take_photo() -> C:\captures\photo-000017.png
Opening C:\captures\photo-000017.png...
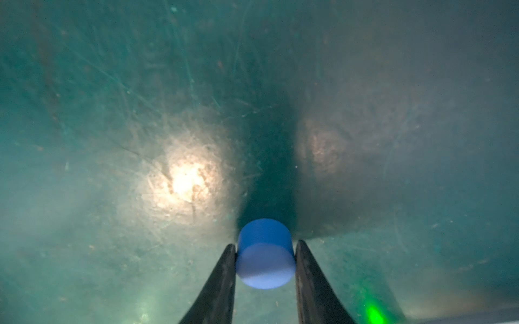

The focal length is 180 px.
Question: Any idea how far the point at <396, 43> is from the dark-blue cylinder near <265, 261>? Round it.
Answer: 0.10 m

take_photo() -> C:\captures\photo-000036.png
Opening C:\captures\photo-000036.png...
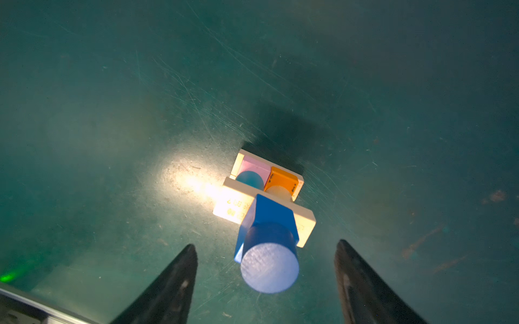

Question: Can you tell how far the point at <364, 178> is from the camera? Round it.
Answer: 0.20 m

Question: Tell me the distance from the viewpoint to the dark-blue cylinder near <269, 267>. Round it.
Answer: 0.08 m

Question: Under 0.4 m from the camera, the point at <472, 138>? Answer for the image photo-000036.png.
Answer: yes

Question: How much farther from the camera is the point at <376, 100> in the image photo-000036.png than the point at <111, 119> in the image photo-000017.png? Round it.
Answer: 0.10 m

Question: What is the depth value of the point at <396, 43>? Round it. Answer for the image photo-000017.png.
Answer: 0.07 m

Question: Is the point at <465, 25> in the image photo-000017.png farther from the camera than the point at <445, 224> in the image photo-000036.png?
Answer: no

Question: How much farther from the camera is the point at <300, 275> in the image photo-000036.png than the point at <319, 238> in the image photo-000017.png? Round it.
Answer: 0.14 m

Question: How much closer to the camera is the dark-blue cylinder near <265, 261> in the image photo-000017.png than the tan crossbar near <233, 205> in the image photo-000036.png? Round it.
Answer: 0.04 m

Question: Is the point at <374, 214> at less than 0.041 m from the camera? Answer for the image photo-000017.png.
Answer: no

